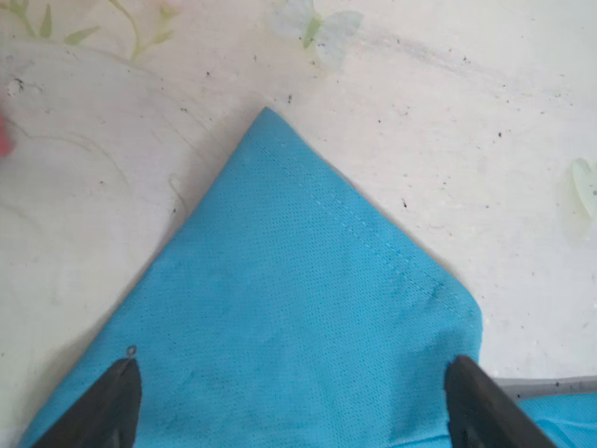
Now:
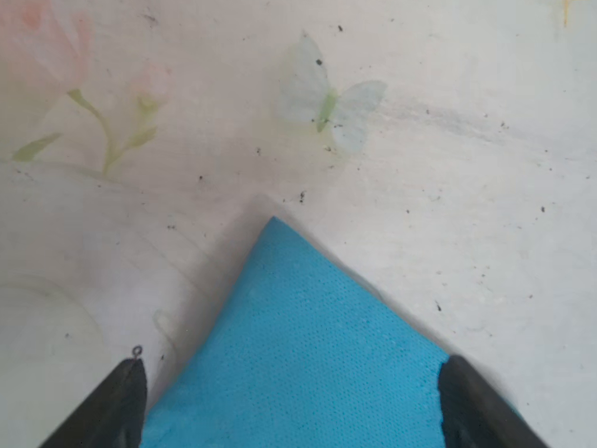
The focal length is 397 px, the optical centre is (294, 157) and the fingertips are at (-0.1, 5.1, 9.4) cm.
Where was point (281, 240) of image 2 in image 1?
[270, 131]
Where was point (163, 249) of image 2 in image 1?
[177, 126]
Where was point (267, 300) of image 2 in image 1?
[258, 173]
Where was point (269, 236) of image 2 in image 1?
[260, 127]
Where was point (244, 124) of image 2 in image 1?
[243, 35]
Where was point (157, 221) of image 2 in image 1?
[173, 103]
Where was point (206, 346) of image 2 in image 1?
[209, 199]
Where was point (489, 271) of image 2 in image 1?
[450, 180]
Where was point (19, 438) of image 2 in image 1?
[63, 255]
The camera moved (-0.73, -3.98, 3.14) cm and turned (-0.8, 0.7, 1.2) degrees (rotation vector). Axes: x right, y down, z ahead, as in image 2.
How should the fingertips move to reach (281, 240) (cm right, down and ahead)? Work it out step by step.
Same point in image 1: (270, 131)
Lens distortion: small
Without the rotation = (270, 131) rotated by (0.8, -0.7, -1.2) degrees = (265, 126)
Disparity in y = 126 - 240 = -114 px
Pixels from centre = 126 - 157 = -31 px
Depth = (focal length · move down - pixels from centre · move ahead) / disparity = (397 · (-3.98) - (-31) · 3.14) / (-114) = (-1580.06 - (-97.34)) / (-114) = -1482.72 / (-114) = 13.0 cm
Right of the camera ≈ -0.4 cm
Down from the camera ≈ 2.5 cm
Offset = (right, down, depth) - fingertips = (-0.4, 2.5, 13.0) - (-0.1, 5.1, 9.4) = (-0.3, -2.6, 3.6) cm
Between the fingers? no
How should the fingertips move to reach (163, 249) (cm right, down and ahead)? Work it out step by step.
Same point in image 1: (177, 126)
Lens distortion: small
Without the rotation = (177, 126) rotated by (0.8, -0.7, -1.2) degrees = (171, 123)
Disparity in y = 123 - 249 = -126 px
Pixels from centre = 123 - 157 = -34 px
Depth = (focal length · move down - pixels from centre · move ahead) / disparity = (397 · (-3.98) - (-34) · 3.14) / (-126) = (-1580.06 - (-106.76)) / (-126) = -1473.3 / (-126) = 11.7 cm
Right of the camera ≈ -3.9 cm
Down from the camera ≈ 2.5 cm
Offset = (right, down, depth) - fingertips = (-3.9, 2.5, 11.7) - (-0.1, 5.1, 9.4) = (-3.8, -2.6, 2.3) cm
Between the fingers? no
